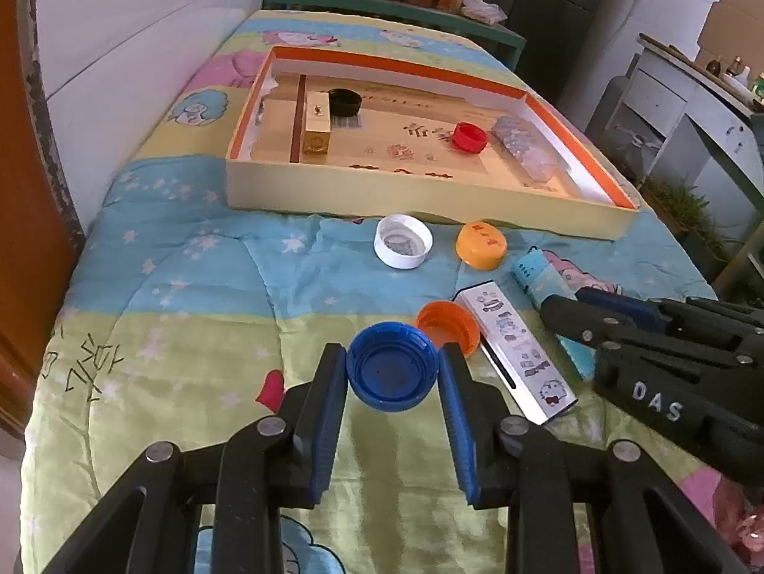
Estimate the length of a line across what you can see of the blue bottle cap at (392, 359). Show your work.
Physical size: about 2.9 cm
Edge pixels: (392, 321), (392, 412)
Size in pixels = 412 - 321 = 91 px
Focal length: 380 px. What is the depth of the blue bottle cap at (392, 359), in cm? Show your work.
Depth = focal length * physical size / size in pixels = 380 * 2.9 / 91 = 12.1 cm
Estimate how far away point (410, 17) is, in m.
0.923
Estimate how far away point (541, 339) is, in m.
0.184
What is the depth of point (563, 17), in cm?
172.7
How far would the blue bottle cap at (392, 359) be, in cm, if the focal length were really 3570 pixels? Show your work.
Depth = focal length * physical size / size in pixels = 3570 * 2.9 / 91 = 113.8 cm
